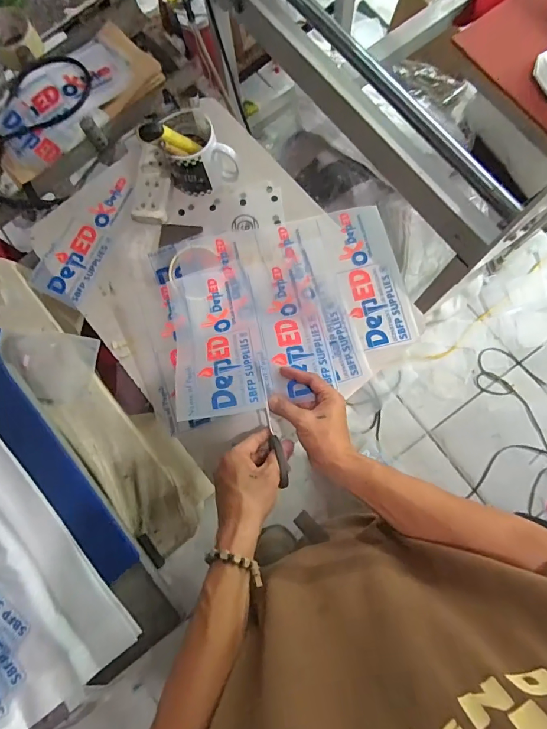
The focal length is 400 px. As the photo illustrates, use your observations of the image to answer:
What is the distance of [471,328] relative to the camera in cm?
134.1

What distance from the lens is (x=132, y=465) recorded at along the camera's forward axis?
1.941ft

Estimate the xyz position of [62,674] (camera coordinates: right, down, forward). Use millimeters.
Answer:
(-226, 332, 424)

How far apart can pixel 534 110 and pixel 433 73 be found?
61.7 cm

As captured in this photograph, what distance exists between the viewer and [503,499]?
1233mm

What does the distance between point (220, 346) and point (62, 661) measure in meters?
0.401

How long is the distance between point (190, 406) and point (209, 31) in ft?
3.046

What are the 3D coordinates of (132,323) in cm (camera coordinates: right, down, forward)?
(-22.2, -6.5, 62.3)

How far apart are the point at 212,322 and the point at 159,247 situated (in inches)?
6.29

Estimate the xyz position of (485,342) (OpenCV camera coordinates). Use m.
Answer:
(0.714, -0.075, 1.336)

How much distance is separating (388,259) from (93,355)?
484 mm

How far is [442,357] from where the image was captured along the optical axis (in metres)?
1.317

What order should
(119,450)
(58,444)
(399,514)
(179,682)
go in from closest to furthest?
(179,682), (399,514), (58,444), (119,450)

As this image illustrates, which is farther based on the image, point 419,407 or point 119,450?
point 419,407

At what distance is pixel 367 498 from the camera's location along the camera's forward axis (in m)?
0.439

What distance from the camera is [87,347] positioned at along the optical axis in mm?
617

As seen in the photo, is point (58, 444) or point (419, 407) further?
point (419, 407)

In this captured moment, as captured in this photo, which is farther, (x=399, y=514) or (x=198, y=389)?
(x=198, y=389)

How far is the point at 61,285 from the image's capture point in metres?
0.638

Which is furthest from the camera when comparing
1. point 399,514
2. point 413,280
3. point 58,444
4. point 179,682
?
point 413,280

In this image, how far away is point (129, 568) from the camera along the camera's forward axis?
1.478 ft

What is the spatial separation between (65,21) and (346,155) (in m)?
0.694

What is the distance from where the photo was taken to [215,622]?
36.7 centimetres
